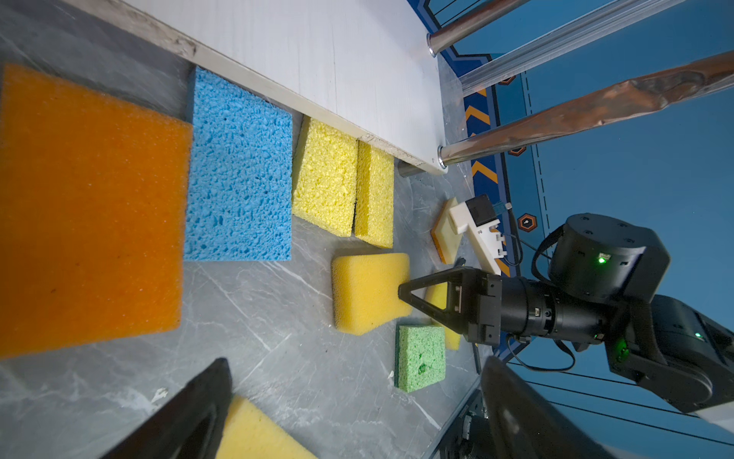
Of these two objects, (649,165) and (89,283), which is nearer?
(89,283)

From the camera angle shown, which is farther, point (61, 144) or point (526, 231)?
point (526, 231)

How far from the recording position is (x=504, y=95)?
0.737 meters

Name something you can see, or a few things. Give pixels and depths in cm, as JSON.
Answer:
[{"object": "orange foam sponge", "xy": [91, 210], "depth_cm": 12.2}]

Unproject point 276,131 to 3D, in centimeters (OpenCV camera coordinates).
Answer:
(-6.7, -7.3, 21.3)

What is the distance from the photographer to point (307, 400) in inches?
8.87

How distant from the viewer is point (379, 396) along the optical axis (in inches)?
11.85

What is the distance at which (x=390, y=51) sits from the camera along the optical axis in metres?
0.279

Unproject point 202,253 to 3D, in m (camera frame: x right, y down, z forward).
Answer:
(-0.097, 0.016, 0.160)

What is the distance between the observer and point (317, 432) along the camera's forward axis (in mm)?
229

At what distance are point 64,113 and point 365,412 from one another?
0.322m

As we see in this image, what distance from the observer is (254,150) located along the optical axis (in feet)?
0.643

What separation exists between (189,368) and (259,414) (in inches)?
2.12

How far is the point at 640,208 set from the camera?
560 millimetres

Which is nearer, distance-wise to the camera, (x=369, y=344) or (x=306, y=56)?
(x=306, y=56)

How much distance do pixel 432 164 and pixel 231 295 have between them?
0.884 feet

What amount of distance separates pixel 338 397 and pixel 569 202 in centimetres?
69.8

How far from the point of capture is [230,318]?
18.4 centimetres
